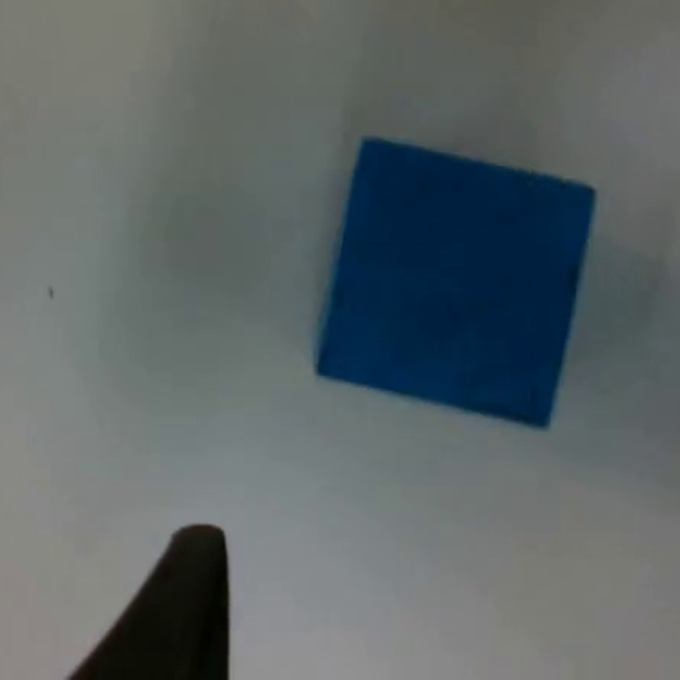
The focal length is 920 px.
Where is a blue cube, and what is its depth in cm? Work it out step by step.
Pixel: (457, 276)
Endpoints: (429, 399), (481, 163)
Size in the image = √((481 − 429)² + (399 − 163)²) = 242 px
Physical size ≈ 4.9 cm
Depth = focal length × physical size / size in the image = 920 × 4.9 / 242 = 18.6 cm
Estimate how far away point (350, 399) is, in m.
0.24
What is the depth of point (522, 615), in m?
0.24
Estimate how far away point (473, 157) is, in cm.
23.7
